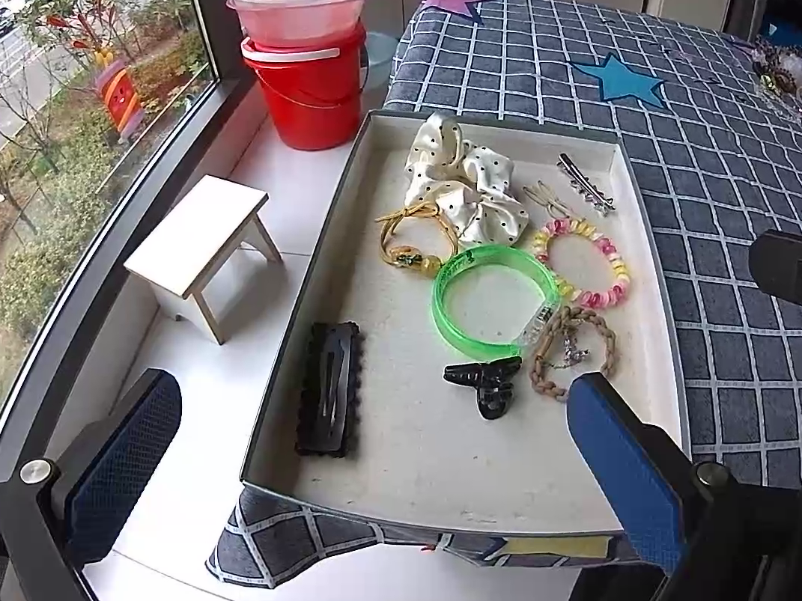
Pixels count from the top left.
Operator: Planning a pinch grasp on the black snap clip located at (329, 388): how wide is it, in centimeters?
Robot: 3.0 centimeters
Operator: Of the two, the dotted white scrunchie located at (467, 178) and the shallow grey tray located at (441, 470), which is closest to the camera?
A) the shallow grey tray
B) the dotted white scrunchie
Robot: A
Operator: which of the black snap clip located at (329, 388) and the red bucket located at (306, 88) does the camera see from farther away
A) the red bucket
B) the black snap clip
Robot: A
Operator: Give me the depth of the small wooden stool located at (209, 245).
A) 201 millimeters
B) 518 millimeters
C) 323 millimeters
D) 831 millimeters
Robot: D
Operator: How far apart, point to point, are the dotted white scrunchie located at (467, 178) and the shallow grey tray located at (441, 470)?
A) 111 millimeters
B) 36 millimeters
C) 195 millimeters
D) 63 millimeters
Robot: C
